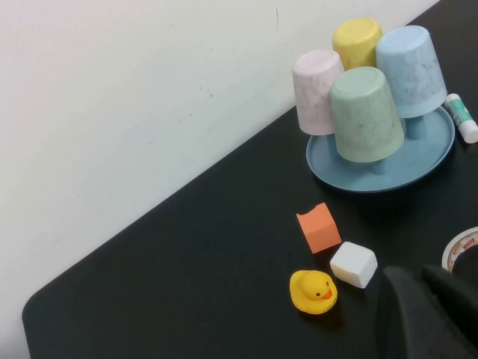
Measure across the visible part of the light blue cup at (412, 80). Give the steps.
True span ≈ 9.9 cm
Endpoints: (396, 29), (424, 114)
Span in the image = √((424 − 396)² + (114 − 29)²) = 89 px
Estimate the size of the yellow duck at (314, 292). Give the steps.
True span ≈ 4.5 cm
Endpoints: (290, 292), (337, 292)
Span in the image = 337 − 290 = 47 px
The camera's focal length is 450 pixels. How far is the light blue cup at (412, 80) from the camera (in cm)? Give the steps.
Distance from the camera = focal length × true span ÷ span in the image = 450 × 9.9 ÷ 89 = 50.1 cm
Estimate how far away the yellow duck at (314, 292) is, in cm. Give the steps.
Distance from the camera = focal length × true span ÷ span in the image = 450 × 4.5 ÷ 47 = 43.1 cm
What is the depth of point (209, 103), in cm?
66.1
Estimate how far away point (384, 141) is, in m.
0.479
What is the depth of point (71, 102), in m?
0.558
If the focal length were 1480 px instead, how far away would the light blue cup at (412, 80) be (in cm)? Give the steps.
Distance from the camera = focal length × true span ÷ span in the image = 1480 × 9.9 ÷ 89 = 164.6 cm
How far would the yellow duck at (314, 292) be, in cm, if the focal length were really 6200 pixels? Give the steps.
Distance from the camera = focal length × true span ÷ span in the image = 6200 × 4.5 ÷ 47 = 593.6 cm
